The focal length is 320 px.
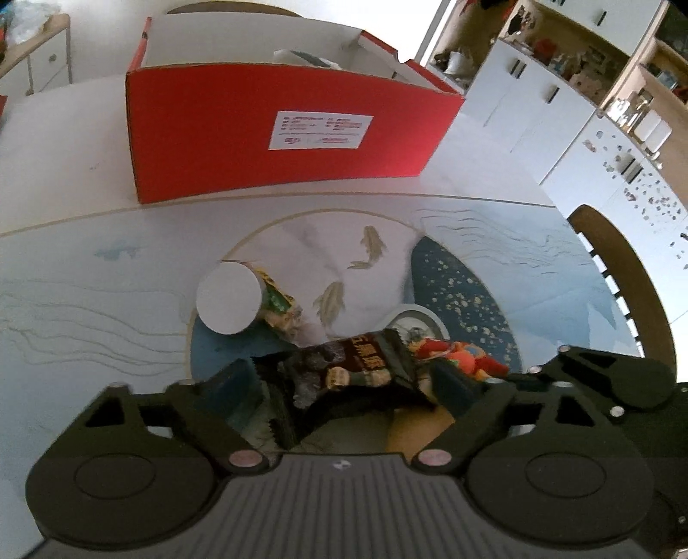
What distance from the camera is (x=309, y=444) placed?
15.4 centimetres

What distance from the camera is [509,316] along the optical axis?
25.4cm

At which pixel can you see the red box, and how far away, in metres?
(275, 125), 0.199 metres

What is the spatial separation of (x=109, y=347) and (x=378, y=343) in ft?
0.486

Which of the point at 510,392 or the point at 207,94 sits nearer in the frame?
the point at 510,392

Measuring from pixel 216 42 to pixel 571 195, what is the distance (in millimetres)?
2046

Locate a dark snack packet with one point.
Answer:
[344, 370]

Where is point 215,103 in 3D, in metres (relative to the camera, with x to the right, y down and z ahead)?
(-0.076, -0.111, 0.163)

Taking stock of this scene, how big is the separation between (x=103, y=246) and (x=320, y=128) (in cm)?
17.8

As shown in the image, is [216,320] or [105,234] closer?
[216,320]

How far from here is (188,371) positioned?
0.509 ft

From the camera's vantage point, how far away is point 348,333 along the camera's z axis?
0.653ft

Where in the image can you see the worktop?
(86,267)

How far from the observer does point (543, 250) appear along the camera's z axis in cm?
34.2

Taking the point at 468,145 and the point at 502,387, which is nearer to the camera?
the point at 502,387

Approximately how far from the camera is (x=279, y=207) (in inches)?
9.49

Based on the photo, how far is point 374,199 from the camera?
283mm

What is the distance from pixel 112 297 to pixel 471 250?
29.6 centimetres

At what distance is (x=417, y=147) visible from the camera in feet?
0.925

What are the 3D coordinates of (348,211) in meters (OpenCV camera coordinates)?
(0.008, -0.062, 0.262)
